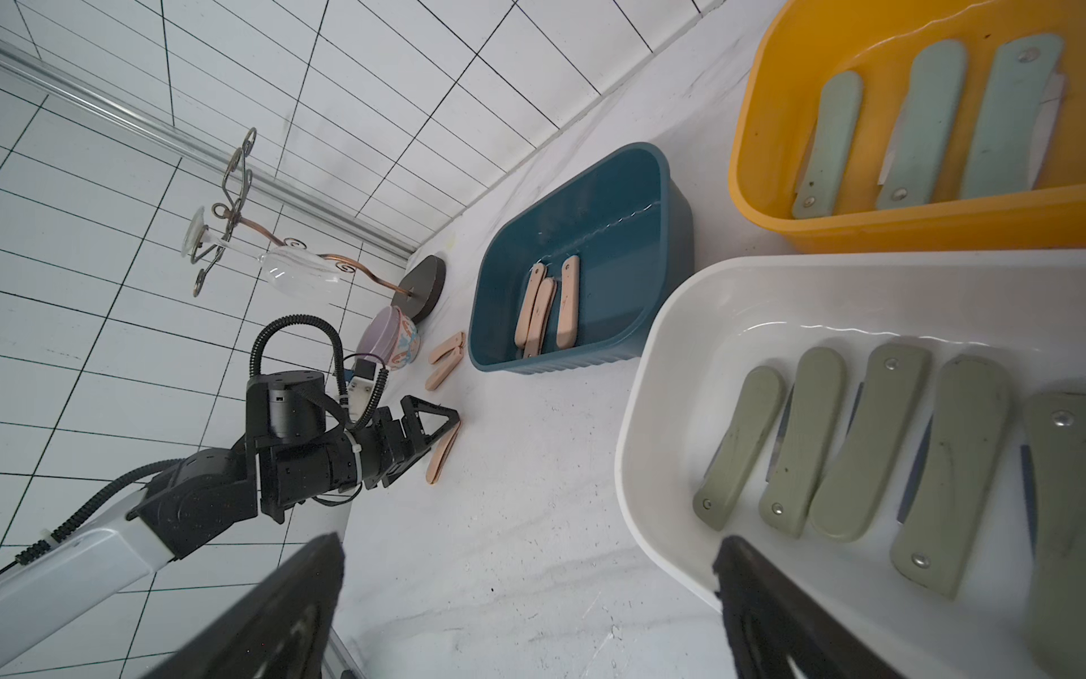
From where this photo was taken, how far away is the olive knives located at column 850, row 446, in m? Approximately 0.196 m.
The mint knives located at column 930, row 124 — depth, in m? 0.207 m from the camera.
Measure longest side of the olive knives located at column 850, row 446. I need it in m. Around 0.099 m long.
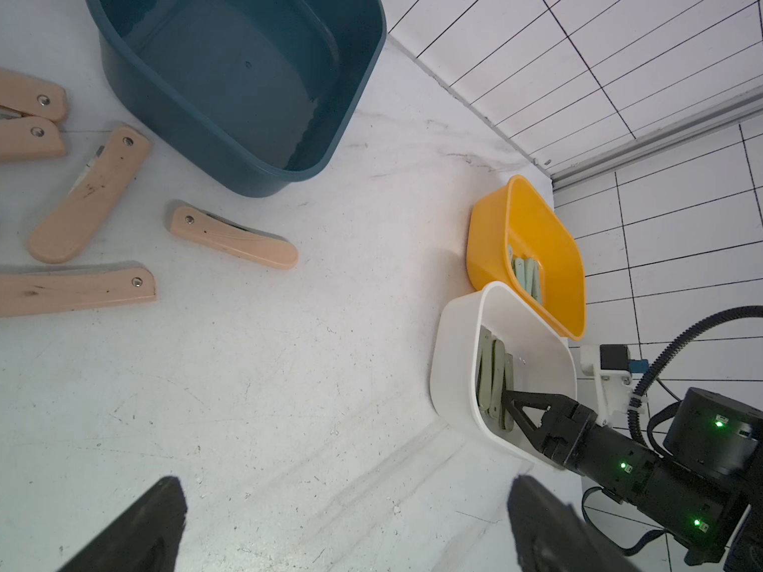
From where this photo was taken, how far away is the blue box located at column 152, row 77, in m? Approximately 0.184 m.
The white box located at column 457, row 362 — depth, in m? 0.350 m from the camera.
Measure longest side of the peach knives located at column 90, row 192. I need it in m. Around 0.098 m long.
